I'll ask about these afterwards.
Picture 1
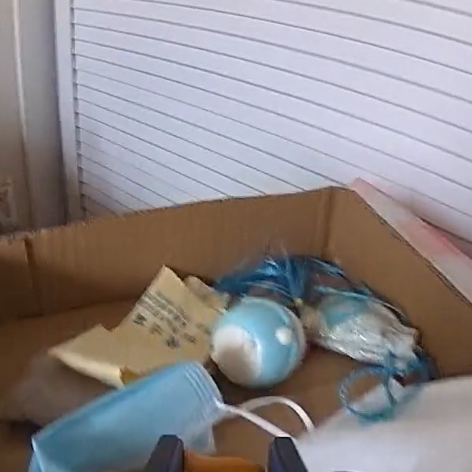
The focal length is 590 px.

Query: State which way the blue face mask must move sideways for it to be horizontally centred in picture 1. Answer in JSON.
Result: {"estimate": "right"}
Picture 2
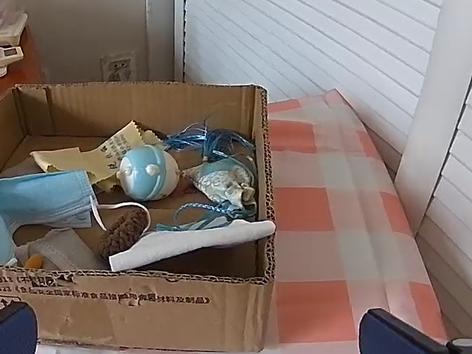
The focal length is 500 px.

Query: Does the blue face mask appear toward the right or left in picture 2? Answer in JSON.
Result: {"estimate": "left"}
